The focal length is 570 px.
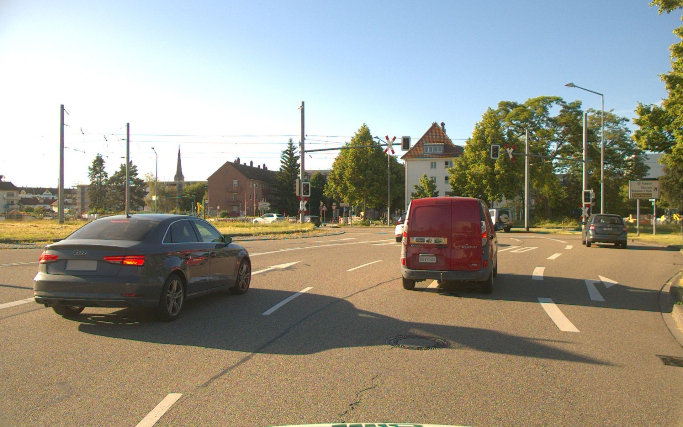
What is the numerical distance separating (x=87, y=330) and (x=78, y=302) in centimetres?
77

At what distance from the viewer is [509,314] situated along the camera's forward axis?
8.74 meters

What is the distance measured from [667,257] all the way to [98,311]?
19.0 meters

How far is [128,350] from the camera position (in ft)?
20.7

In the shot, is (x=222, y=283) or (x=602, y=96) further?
(x=602, y=96)

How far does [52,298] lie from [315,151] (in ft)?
114

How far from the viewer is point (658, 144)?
97.6ft

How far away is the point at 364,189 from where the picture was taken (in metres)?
73.1

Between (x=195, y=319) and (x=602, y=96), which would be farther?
(x=602, y=96)

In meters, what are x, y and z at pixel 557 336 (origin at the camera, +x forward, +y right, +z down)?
(7.28, 2.67, 1.52)

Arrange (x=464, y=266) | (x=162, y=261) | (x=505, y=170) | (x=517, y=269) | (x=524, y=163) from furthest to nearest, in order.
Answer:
1. (x=524, y=163)
2. (x=505, y=170)
3. (x=517, y=269)
4. (x=464, y=266)
5. (x=162, y=261)

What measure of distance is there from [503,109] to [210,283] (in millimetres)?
58597

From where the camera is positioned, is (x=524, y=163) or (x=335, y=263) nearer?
(x=335, y=263)

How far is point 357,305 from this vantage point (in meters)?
9.47

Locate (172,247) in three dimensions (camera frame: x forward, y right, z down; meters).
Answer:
(7.77, -2.37, 0.48)

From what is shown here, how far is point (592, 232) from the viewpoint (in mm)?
24777

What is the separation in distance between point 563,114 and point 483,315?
55.6m

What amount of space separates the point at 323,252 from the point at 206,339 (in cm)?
1274

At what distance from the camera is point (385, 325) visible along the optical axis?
25.6ft

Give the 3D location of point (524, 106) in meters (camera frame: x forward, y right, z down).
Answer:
(65.00, 20.09, -11.11)

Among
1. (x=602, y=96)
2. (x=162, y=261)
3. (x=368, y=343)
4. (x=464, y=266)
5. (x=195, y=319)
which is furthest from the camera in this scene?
(x=602, y=96)

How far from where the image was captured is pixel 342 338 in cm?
704

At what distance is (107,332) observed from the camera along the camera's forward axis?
7.18 metres
